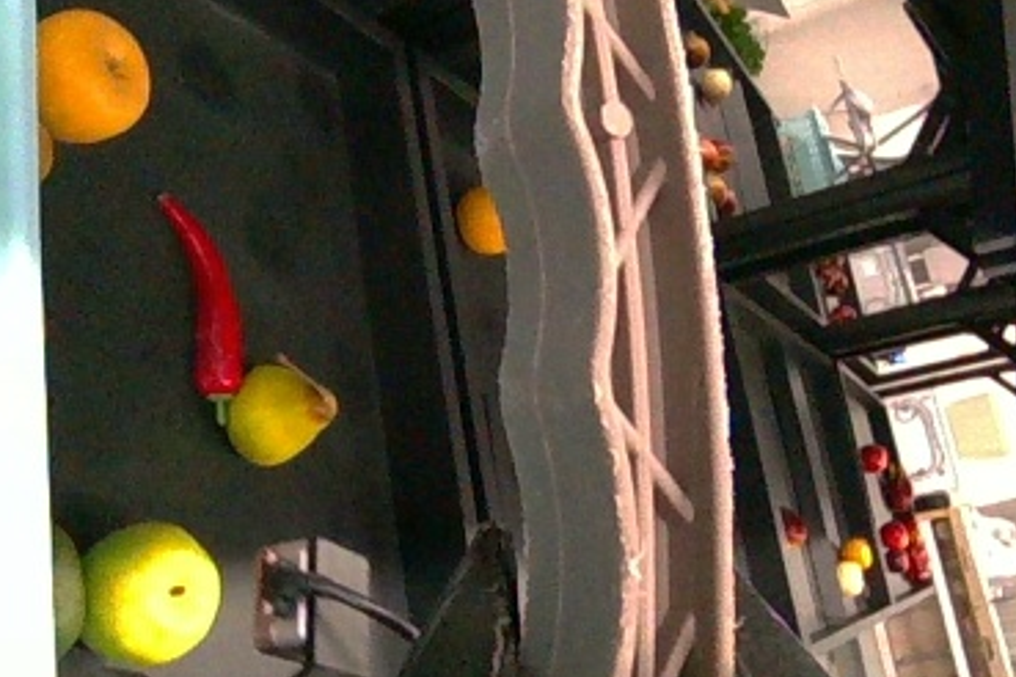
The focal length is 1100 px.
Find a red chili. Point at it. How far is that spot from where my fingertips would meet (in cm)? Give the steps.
Where the fingertips would meet: at (586, 560), depth ≈ 10.2 cm
Red chili: at (205, 301), depth ≈ 75.9 cm
Forward = object depth - fingertip depth = 75.9 - 10.2 = 65.7 cm
Right of the fingertips ≈ -20.6 cm
Down from the fingertips ≈ -4.1 cm
Straight-line distance = sqrt(forward^2 + right^2 + down^2) = sqrt(65.7^2 + (-20.6)^2 + (-4.1)^2) = 69.0 cm
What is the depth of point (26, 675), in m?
0.251
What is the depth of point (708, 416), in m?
0.082
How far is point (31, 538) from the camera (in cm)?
25.3
